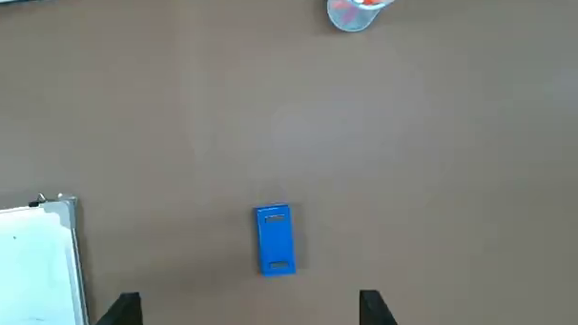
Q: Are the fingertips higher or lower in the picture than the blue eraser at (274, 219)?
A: In the picture, the fingertips appear lower than the blue eraser at (274, 219).
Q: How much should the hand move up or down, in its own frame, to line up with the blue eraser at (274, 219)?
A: Shift 3.1 inches down.
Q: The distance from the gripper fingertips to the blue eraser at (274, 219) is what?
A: About 16.3 inches from the blue eraser at (274, 219).
